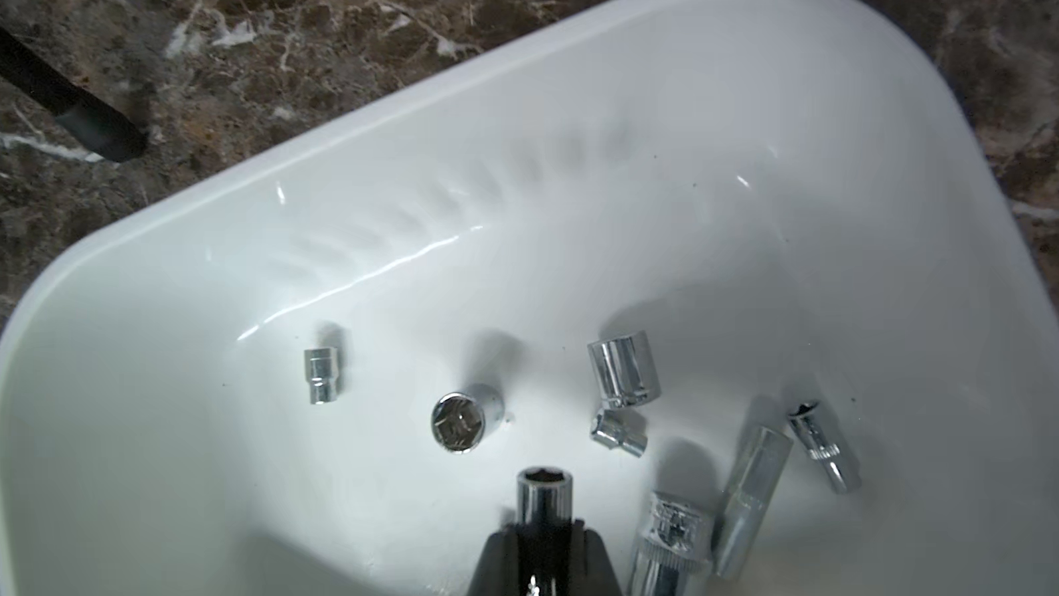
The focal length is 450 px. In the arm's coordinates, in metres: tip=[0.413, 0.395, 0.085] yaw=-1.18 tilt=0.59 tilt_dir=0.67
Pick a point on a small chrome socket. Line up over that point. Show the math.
Small chrome socket: at (544, 501)
Where the gripper would land: (540, 547)
Offset right in the image ≈ 0.002 m
Offset up in the image ≈ 0.010 m
Image right, in the arm's axes = (cos(yaw), sin(yaw)) = (cos(-1.18), sin(-1.18)) = (0.381, -0.925)
Image up, in the arm's axes = (-sin(yaw), cos(yaw)) = (0.925, 0.381)
Move = offset right · image right + offset up · image up = 0.002 · (0.381, -0.925) + 0.010 · (0.925, 0.381) = (0.010, 0.002) m
Goal = tip + move = (0.413, 0.395) + (0.010, 0.002) = (0.423, 0.397) m
Length of the move = √(0.010² + 0.002²) = 0.010 m
Lined up before moving (within 0.02 m)? 0.010 < 0.02, so yes
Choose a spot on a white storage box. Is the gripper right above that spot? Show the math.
White storage box: at (595, 159)
Where the gripper would land: (540, 547)
Offset right in the image ≈ 0.010 m
Offset up in the image ≈ 0.097 m
Image right, in the arm's axes = (cos(yaw), sin(yaw)) = (cos(-1.18), sin(-1.18)) = (0.381, -0.925)
Image up, in the arm's axes = (-sin(yaw), cos(yaw)) = (0.925, 0.381)
Move = offset right · image right + offset up · image up = 0.010 · (0.381, -0.925) + 0.097 · (0.925, 0.381) = (0.094, 0.028) m
Goal = tip + move = (0.413, 0.395) + (0.094, 0.028) = (0.507, 0.423) m
Length of the move = √(0.094² + 0.028²) = 0.098 m
Lined up (within 0.02 m)? 0.098 ≥ 0.02, so no
